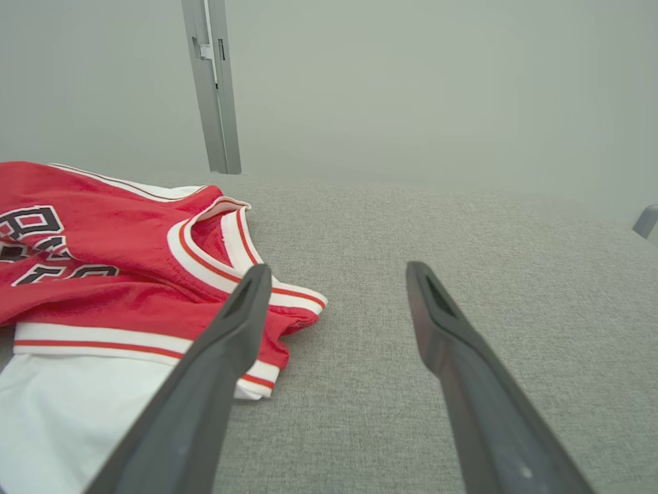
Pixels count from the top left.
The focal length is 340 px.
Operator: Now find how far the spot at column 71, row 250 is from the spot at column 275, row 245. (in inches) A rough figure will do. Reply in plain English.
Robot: It comes to 6 inches.
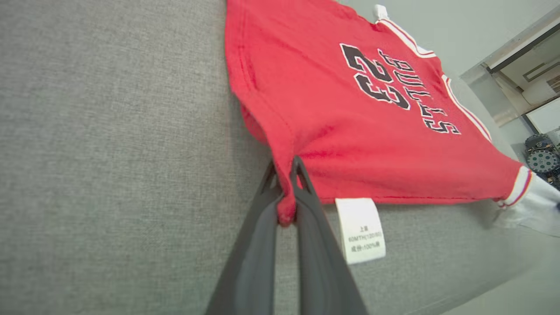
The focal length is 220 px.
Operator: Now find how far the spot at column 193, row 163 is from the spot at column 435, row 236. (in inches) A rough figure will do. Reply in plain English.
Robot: It comes to 9 inches.
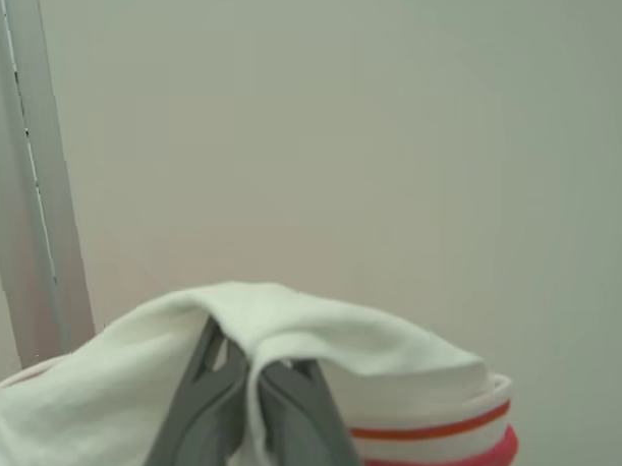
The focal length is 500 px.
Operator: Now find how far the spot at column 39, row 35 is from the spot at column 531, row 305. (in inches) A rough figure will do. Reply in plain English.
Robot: It comes to 15 inches.
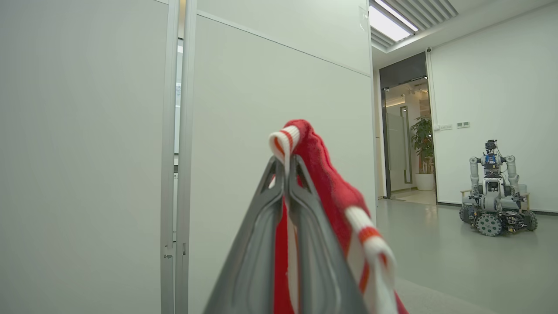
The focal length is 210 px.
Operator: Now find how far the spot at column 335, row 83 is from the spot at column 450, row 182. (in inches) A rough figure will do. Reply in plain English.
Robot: It comes to 132 inches.
